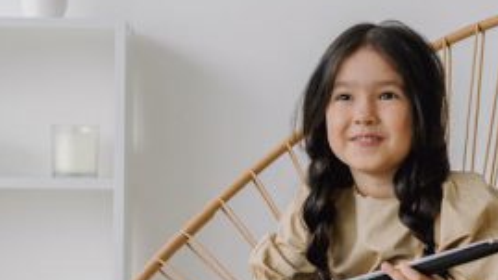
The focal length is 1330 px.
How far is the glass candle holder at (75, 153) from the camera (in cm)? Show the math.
Opposite edges: (75, 124), (75, 177)
Physical size ≈ 9.5 cm
Size in pixels = 177 − 124 = 53 px
Distance from the camera = focal length × physical size / size in pixels = 1330 × 9.5 / 53 = 238.4 cm
